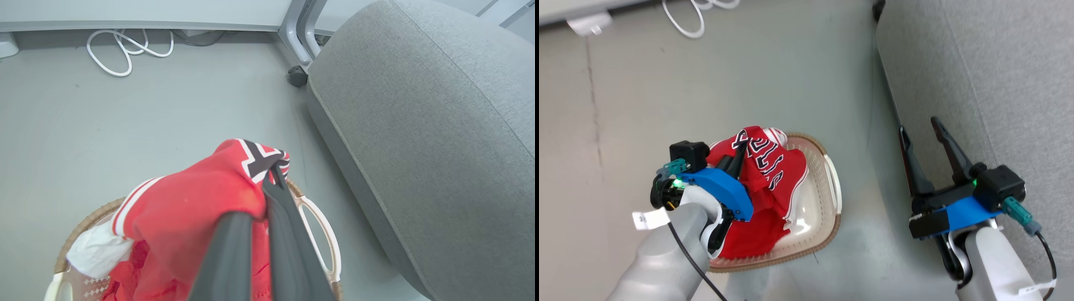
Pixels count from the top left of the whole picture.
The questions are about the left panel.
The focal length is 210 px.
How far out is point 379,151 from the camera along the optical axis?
37.9 cm

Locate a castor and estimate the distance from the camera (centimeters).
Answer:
(298, 75), 63.4 centimeters

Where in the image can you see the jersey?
(196, 200)

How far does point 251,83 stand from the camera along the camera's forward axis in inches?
23.55

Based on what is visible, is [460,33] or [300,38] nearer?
[460,33]

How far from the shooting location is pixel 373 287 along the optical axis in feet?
1.456

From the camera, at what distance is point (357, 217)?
1.694 feet

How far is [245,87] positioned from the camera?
58.2cm

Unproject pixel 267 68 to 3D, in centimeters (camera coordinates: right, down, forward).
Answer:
(0.1, -25.8, 65.0)

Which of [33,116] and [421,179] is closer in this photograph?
[421,179]

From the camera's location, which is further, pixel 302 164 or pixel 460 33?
pixel 302 164

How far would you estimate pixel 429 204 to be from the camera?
323 millimetres

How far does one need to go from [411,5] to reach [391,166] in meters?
0.278

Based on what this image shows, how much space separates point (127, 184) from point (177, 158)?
9.8cm

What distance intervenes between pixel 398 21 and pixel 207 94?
422 millimetres

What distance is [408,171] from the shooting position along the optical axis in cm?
34.1

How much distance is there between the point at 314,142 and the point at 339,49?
24.7 cm

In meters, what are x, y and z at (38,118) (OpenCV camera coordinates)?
(-0.432, -0.060, 0.368)

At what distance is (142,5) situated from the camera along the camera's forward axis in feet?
1.404
